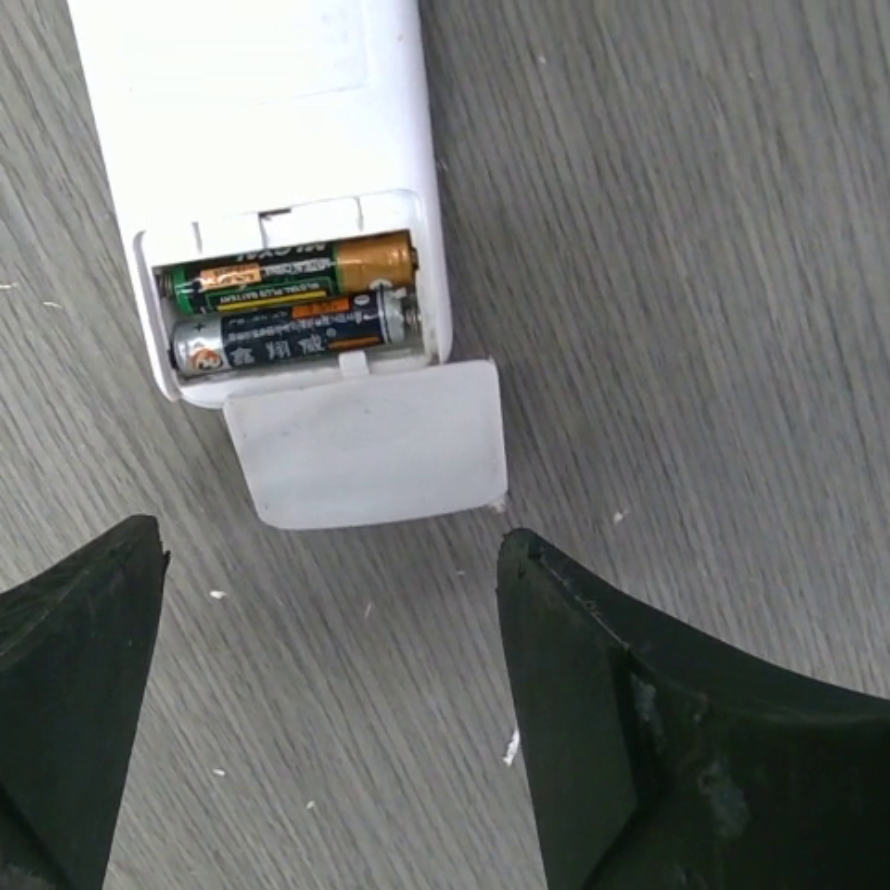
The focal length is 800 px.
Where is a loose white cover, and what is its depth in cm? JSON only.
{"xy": [369, 447], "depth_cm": 14.9}
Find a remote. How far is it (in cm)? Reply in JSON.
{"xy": [253, 102], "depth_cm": 12.6}
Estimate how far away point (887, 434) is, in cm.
15.3
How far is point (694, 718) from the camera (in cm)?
6.5
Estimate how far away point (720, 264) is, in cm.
14.5
